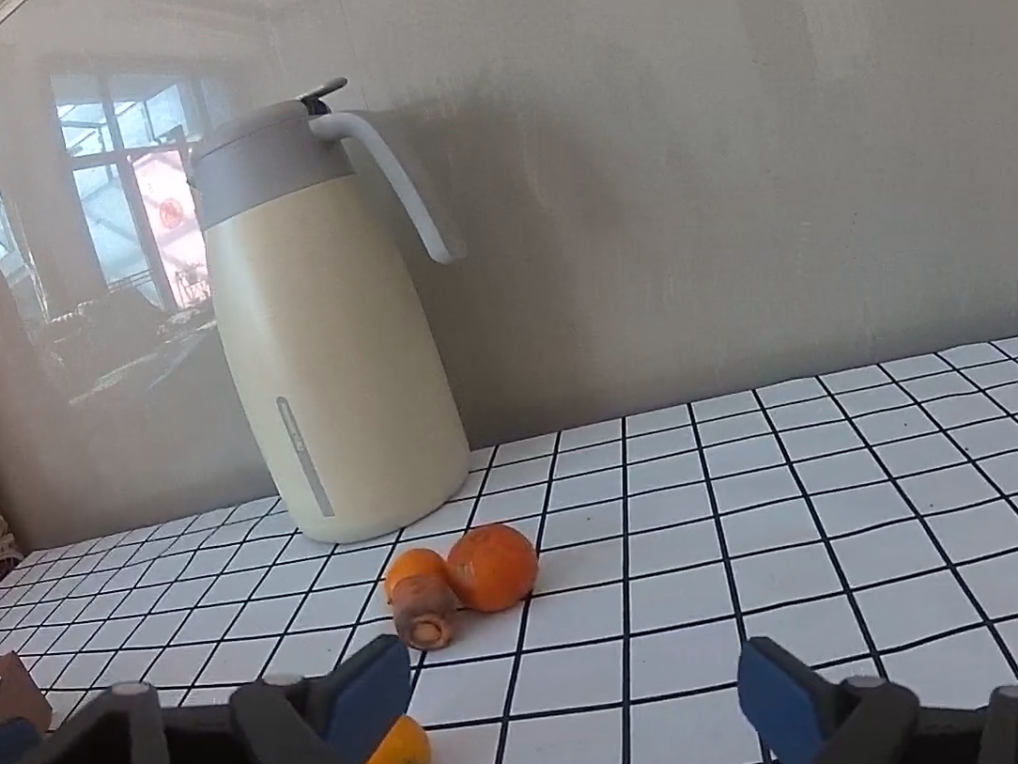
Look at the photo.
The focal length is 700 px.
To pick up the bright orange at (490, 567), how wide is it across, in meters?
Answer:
0.042 m.
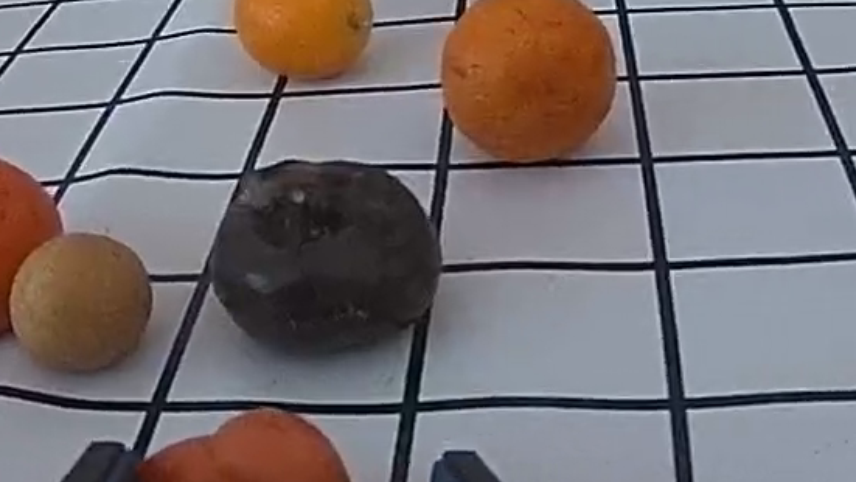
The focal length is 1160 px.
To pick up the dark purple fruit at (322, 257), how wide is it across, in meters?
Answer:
0.043 m.
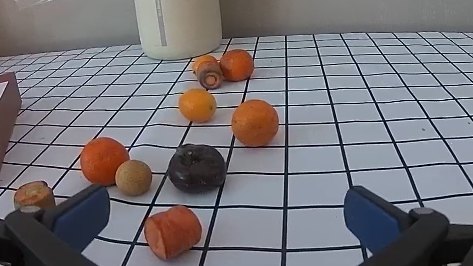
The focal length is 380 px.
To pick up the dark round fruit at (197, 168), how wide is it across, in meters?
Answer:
0.043 m.
